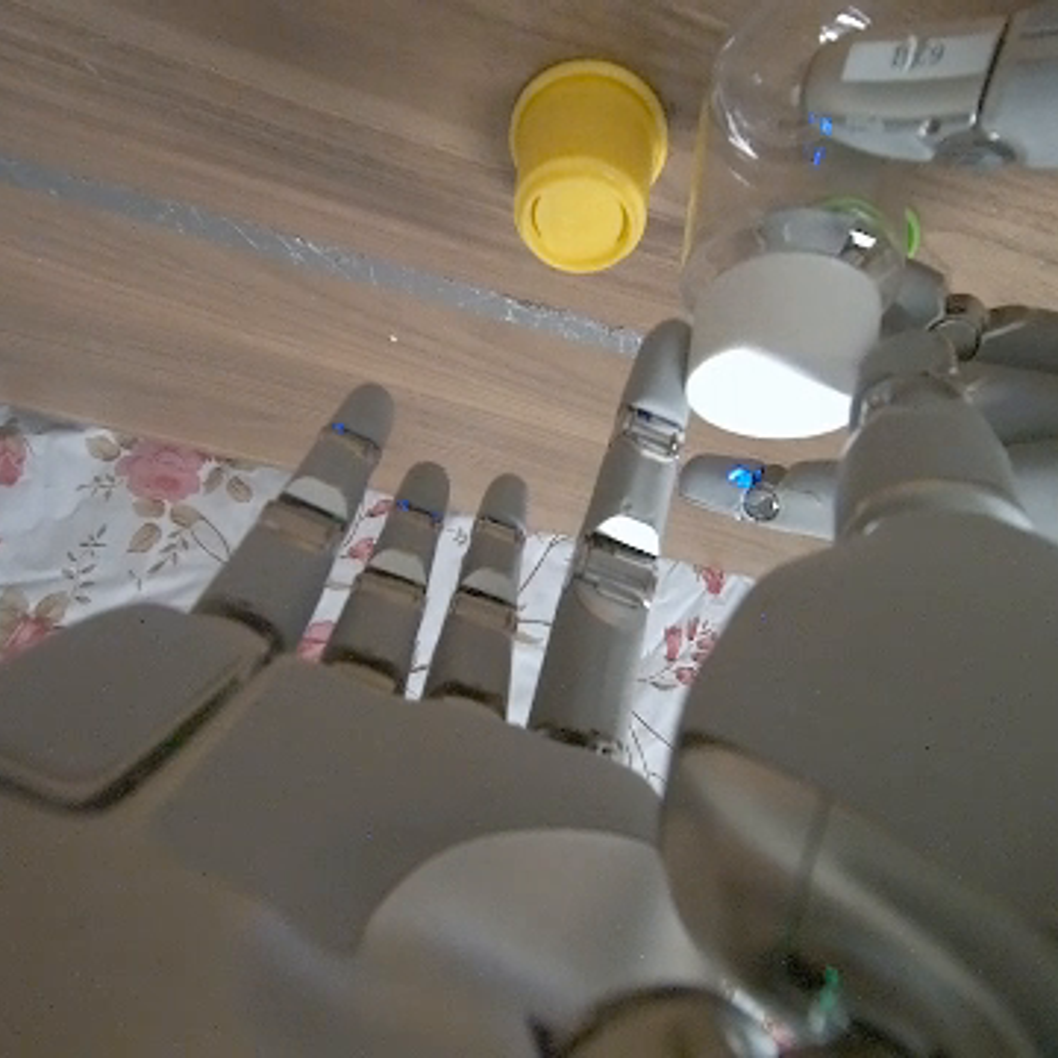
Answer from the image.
If the image were rotated 180 degrees, which side would the white cap seen at (777, 348) be on, right or left?

left

Would the white cap seen at (777, 348) need a longer hook than the yellow cup to pull it in to the camera?

no

Counting items across the picture from one side, which side, right or left, should you count from for the yellow cup to be counted before the white cap seen at (777, 348)?

left

With y measured downward from the top of the image, whose center has the lower y number, the white cap seen at (777, 348) or the yellow cup?

the yellow cup

